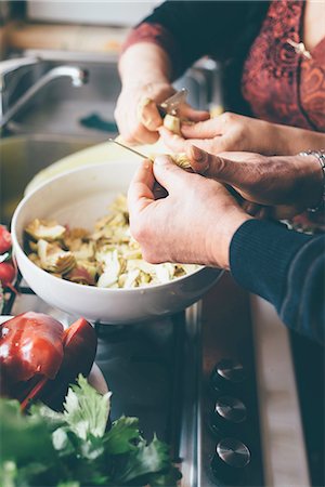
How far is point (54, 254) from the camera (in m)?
0.84
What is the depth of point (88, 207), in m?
0.78
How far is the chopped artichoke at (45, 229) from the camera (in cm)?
91.2
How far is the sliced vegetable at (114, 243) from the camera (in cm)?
87.3
